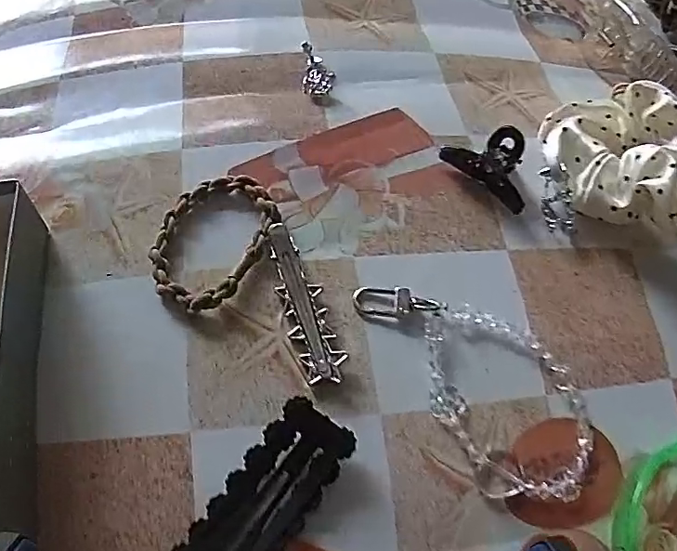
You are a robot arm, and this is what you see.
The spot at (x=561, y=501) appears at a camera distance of 187 mm.
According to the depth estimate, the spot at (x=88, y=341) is 199 mm from the camera.
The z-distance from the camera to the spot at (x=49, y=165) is 239 mm.
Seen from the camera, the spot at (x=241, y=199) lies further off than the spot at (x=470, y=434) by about 40 mm.
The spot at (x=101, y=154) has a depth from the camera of 243 mm.
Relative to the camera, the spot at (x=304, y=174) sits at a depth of 245 mm.
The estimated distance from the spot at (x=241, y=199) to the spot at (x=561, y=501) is 173 mm.
